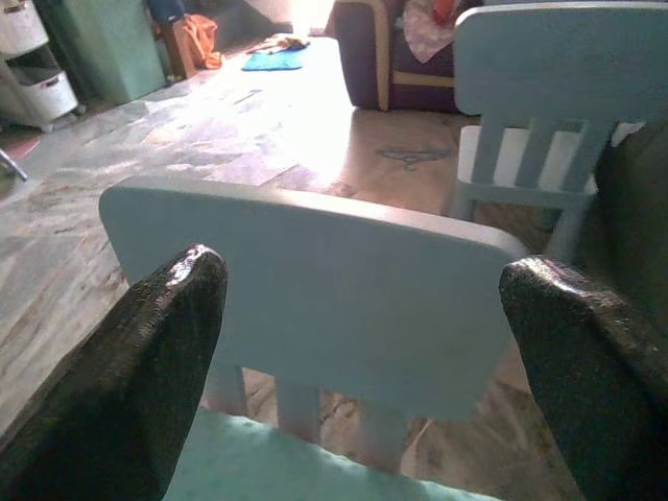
depth from camera for pixel (x=145, y=476)
6.6cm
Who is nearer to the camera, pixel (x=108, y=348) or pixel (x=335, y=418)?
pixel (x=108, y=348)
Estimate the distance between the camera and pixel (x=89, y=269).
127.6cm
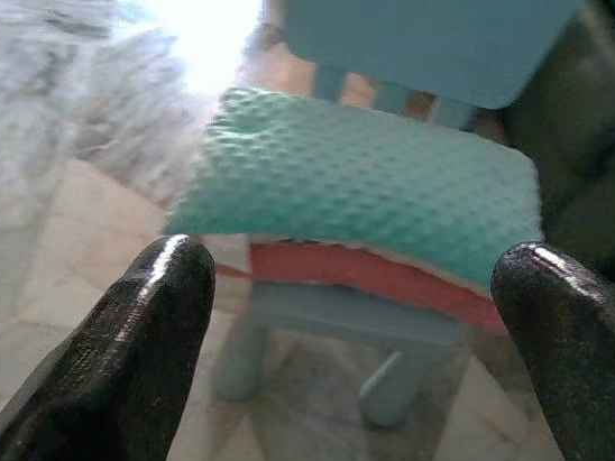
depth from camera for pixel (x=102, y=190)
102.3cm
Who is nearer to the camera, pixel (x=299, y=167) or pixel (x=55, y=270)?
pixel (x=299, y=167)
Estimate the distance between the camera and pixel (x=239, y=254).
50.7cm
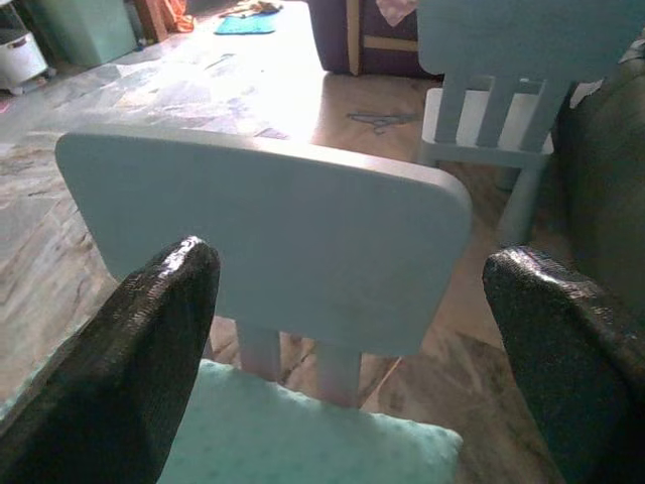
depth from camera for pixel (x=143, y=211)
38.7cm
Who is nearer to the camera, pixel (x=17, y=282) or pixel (x=389, y=225)?
pixel (x=389, y=225)
Estimate the distance between the camera and pixel (x=542, y=111).
85.3cm
